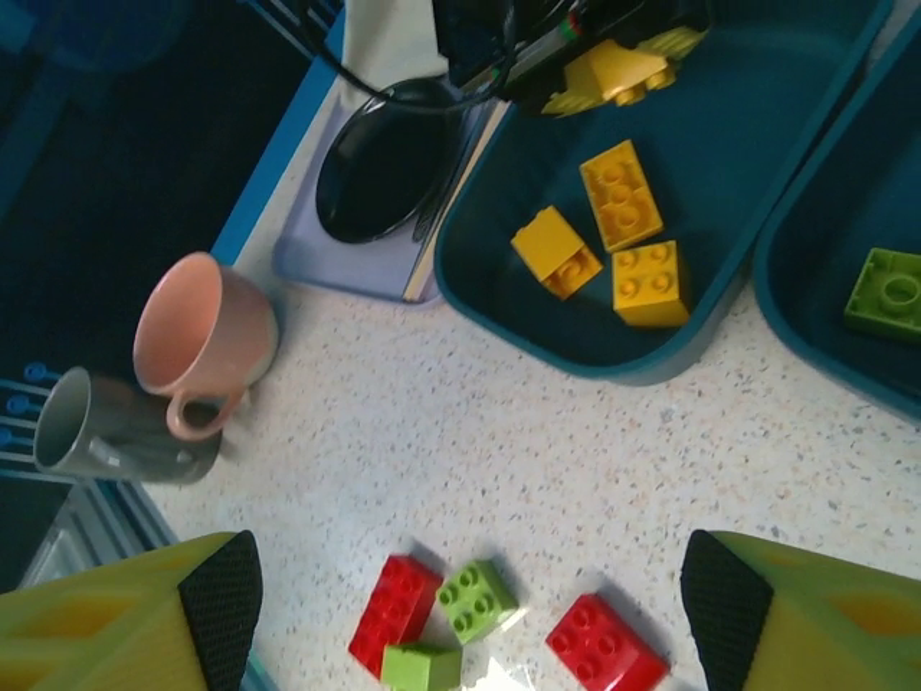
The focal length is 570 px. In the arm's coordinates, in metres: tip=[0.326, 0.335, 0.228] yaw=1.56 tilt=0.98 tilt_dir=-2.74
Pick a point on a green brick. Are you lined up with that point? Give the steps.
Green brick: pixel (885, 294)
Where the gripper would land if lowered vertically: (712, 579)
Error right in the picture ≈ 0.094 m
Error up in the picture ≈ 0.111 m
Picture right, in the arm's axes = (cos(yaw), sin(yaw)) = (cos(1.56), sin(1.56)) = (0.011, 1.000)
Picture up, in the arm's axes = (-sin(yaw), cos(yaw)) = (-1.000, 0.011)
Move = error right × picture right + error up × picture up = 0.094 × (0.011, 1.000) + 0.111 × (-1.000, 0.011) = (-0.110, 0.095) m
New position = tip + move = (0.326, 0.335) + (-0.110, 0.095) = (0.216, 0.430) m
Length of the move = √((-0.110)² + 0.095²) = 0.145 m
Lined up (within 0.02 m)? 0.145 ≥ 0.02, so no
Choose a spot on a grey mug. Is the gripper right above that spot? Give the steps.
Grey mug: pixel (114, 428)
Where the gripper would land if lowered vertically: (712, 579)
Error right in the picture ≈ -0.385 m
Error up in the picture ≈ 0.109 m
Picture right, in the arm's axes = (cos(yaw), sin(yaw)) = (cos(1.56), sin(1.56)) = (0.011, 1.000)
Picture up, in the arm's axes = (-sin(yaw), cos(yaw)) = (-1.000, 0.011)
Move = error right × picture right + error up × picture up = -0.385 × (0.011, 1.000) + 0.109 × (-1.000, 0.011) = (-0.113, -0.384) m
New position = tip + move = (0.326, 0.335) + (-0.113, -0.384) = (0.213, -0.049) m
Length of the move = √((-0.113)² + (-0.384)²) = 0.400 m
Lined up (within 0.02 m)? 0.400 ≥ 0.02, so no
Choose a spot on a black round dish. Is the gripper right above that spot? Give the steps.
Black round dish: pixel (382, 164)
Where the gripper would land if lowered vertically: (712, 579)
Error right in the picture ≈ -0.197 m
Error up in the picture ≈ 0.320 m
Picture right, in the arm's axes = (cos(yaw), sin(yaw)) = (cos(1.56), sin(1.56)) = (0.011, 1.000)
Picture up, in the arm's axes = (-sin(yaw), cos(yaw)) = (-1.000, 0.011)
Move = error right × picture right + error up × picture up = -0.197 × (0.011, 1.000) + 0.320 × (-1.000, 0.011) = (-0.322, -0.193) m
New position = tip + move = (0.326, 0.335) + (-0.322, -0.193) = (0.004, 0.142) m
Length of the move = √((-0.322)² + (-0.193)²) = 0.375 m
Lined up (within 0.02 m)? 0.375 ≥ 0.02, so no
